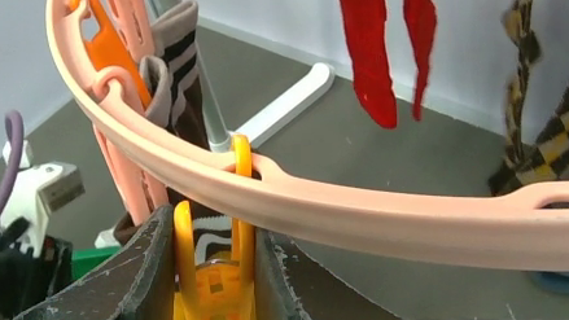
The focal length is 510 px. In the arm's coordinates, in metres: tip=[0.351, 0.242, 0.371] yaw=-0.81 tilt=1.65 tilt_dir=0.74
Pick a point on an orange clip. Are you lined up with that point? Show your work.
Orange clip: pixel (218, 286)
Going straight down, the gripper lands at: (217, 218)
Offset right in the image ≈ 0.002 m
Offset up in the image ≈ -0.024 m
Image right, in the arm's axes = (cos(yaw), sin(yaw)) = (cos(-0.81), sin(-0.81)) = (0.689, -0.724)
Image up, in the arm's axes = (-sin(yaw), cos(yaw)) = (0.724, 0.689)
Move = offset right × image right + offset up × image up = 0.002 × (0.689, -0.724) + (-0.024) × (0.724, 0.689) = (-0.016, -0.018) m
New position = tip + move = (0.351, 0.242) + (-0.016, -0.018) = (0.335, 0.224) m
Length of the move = √((-0.016)² + (-0.018)²) = 0.024 m
Lined up (within 0.02 m)? 0.024 ≥ 0.02, so no
